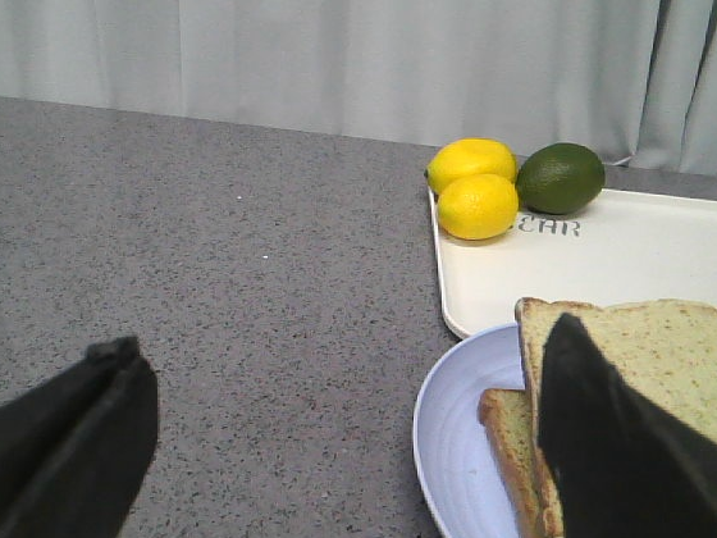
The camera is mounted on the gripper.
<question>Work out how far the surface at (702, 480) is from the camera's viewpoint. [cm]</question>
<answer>~7.0 cm</answer>
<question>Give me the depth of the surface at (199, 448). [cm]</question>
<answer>~34.1 cm</answer>
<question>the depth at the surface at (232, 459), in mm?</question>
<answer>~337 mm</answer>
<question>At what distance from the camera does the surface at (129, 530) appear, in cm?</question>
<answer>~29.9 cm</answer>
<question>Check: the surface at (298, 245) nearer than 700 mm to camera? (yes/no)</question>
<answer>yes</answer>
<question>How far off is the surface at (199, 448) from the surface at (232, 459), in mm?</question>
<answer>~19 mm</answer>
